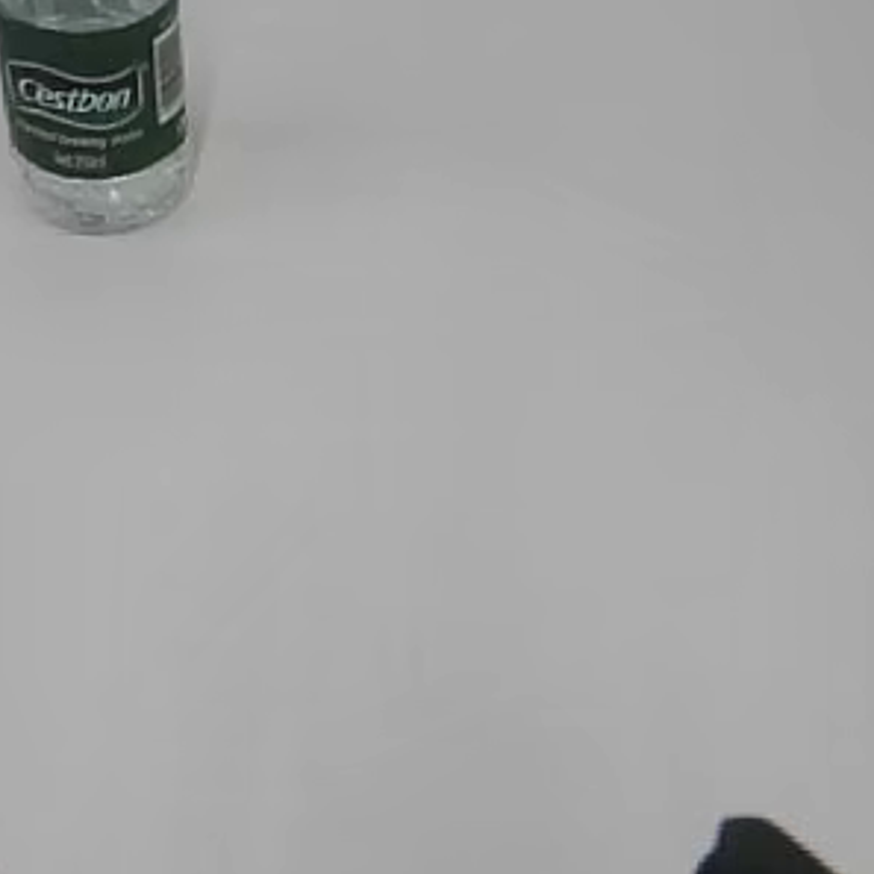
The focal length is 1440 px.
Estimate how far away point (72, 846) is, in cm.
34.3
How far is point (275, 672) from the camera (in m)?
0.375
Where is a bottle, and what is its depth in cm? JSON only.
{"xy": [86, 72], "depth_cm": 42.5}
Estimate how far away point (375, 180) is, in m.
0.502
